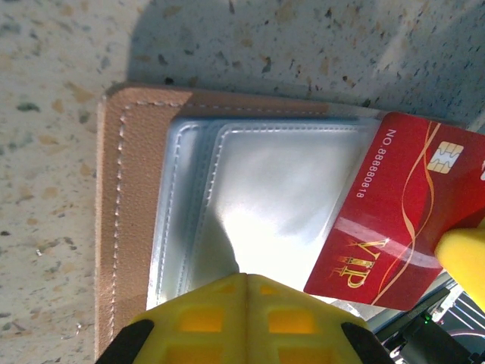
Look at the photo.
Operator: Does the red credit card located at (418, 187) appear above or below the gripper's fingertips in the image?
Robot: above
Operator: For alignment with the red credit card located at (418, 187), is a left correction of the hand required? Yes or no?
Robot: no
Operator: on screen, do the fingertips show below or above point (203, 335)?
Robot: above
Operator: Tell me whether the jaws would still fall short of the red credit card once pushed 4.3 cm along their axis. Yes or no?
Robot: no
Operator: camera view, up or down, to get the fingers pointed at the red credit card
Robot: up
